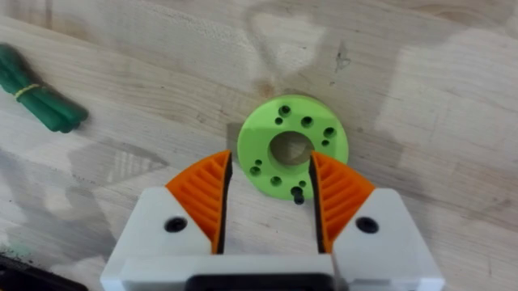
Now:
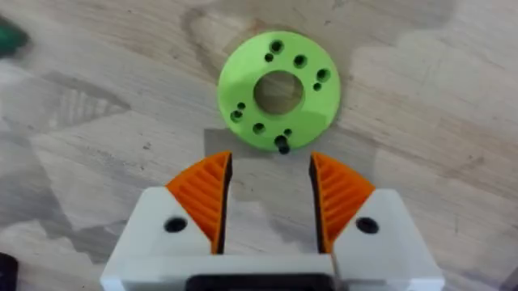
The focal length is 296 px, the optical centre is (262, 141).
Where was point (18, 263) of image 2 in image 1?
[88, 289]
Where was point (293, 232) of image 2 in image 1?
hidden
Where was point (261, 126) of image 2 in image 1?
[278, 179]
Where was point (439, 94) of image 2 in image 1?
[451, 140]
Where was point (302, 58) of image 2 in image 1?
[309, 119]
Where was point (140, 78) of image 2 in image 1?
[174, 139]
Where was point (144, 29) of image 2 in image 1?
[175, 101]
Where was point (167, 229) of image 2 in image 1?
on the gripper
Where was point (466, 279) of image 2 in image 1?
out of view
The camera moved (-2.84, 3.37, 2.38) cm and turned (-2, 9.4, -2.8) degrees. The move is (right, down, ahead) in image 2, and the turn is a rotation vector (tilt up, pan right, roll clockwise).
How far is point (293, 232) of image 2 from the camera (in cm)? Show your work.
In image 1: hidden, so can't triangulate
Depth by eye ≈ 28.0 cm
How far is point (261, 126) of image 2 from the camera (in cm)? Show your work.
In image 1: (278, 179)
Lens distortion: small
Without the rotation = (278, 179) rotated by (2, -9.4, 2.8) degrees = (228, 168)
Shift in y = 168 − 126 = 42 px
Pixels from centre = 168 − 141 = 27 px
Depth = (focal length × move down − pixels from centre × move ahead) / shift = (296 × 3.37 − 27 × 2.38) / 42 = (997.52 − 64.26) / 42 = 933.26 / 42 = 22.2 cm
